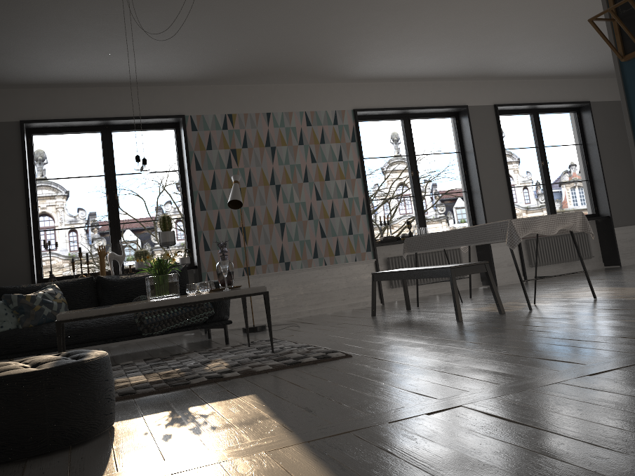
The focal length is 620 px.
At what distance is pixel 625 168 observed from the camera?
9896mm

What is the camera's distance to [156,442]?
8.19 feet

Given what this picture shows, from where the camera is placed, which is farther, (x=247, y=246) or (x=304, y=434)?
(x=247, y=246)

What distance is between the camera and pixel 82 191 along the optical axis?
3617cm

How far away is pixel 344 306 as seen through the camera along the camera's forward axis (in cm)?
797

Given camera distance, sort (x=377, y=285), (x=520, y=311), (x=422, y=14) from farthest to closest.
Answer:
(x=377, y=285) → (x=422, y=14) → (x=520, y=311)

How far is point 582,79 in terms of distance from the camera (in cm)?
977

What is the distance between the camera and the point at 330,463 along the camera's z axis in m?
1.96

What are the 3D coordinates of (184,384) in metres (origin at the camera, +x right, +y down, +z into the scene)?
(-0.78, 0.86, 3.71)

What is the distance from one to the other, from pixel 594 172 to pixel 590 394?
27.3ft

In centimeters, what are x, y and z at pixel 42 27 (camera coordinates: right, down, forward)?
(-244, -186, 535)

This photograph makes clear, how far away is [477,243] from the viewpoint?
19.1 feet

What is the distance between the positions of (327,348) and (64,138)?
35463 millimetres

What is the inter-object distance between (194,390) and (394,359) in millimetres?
1167

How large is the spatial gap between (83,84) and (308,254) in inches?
132

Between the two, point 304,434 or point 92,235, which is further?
point 92,235

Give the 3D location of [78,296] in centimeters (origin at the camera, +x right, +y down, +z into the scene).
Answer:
(-223, 55, 584)

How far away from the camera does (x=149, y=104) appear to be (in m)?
7.33

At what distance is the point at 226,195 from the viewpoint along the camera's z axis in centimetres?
757

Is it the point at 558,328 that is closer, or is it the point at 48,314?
the point at 558,328

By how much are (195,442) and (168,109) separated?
5668 mm

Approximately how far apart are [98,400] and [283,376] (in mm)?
1205

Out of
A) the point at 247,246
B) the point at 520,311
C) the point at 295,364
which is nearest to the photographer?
the point at 295,364
